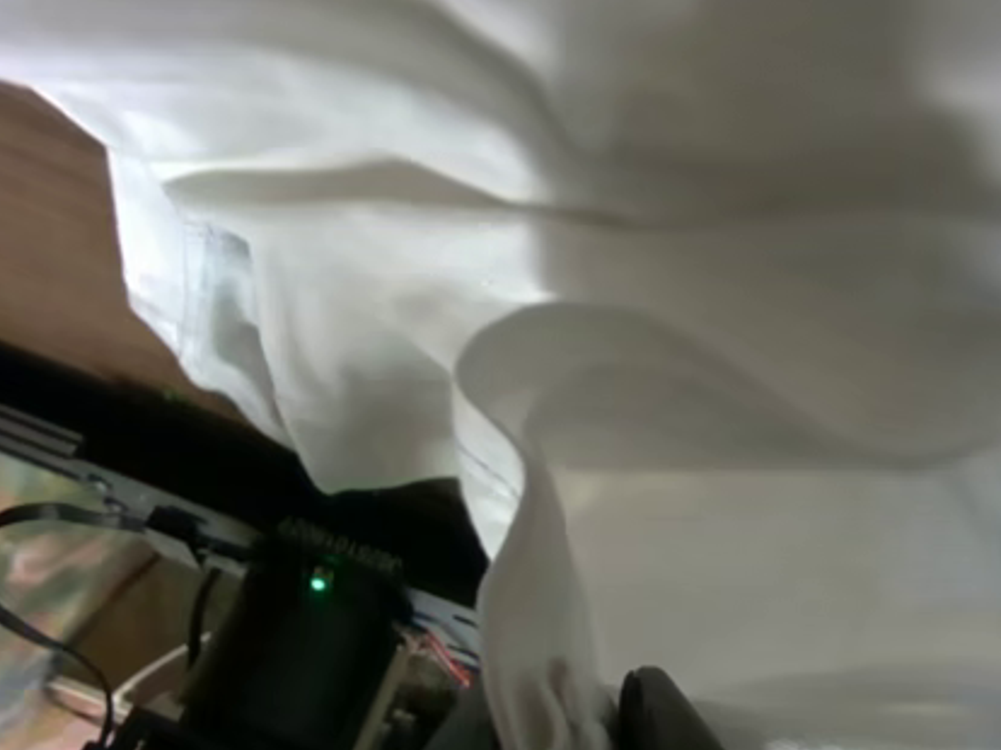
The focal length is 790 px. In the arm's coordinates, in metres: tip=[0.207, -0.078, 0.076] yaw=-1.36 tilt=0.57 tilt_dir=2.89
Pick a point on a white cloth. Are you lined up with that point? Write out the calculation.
White cloth: pixel (825, 284)
Where the gripper would land: (706, 232)
Error right in the picture ≈ 0.023 m
Error up in the picture ≈ -0.005 m
Picture right, in the arm's axes = (cos(yaw), sin(yaw)) = (cos(-1.36), sin(-1.36)) = (0.209, -0.978)
Picture up, in the arm's axes = (-sin(yaw), cos(yaw)) = (0.978, 0.209)
Move = error right × picture right + error up × picture up = 0.023 × (0.209, -0.978) + (-0.005) × (0.978, 0.209) = (0.000, -0.024) m
Target = tip + move = (0.207, -0.078) + (0.000, -0.024) = (0.207, -0.102) m
Length of the move = √(0.000² + (-0.024)²) = 0.024 m
Lined up (within 0.02 m)? 0.024 ≥ 0.02, so no
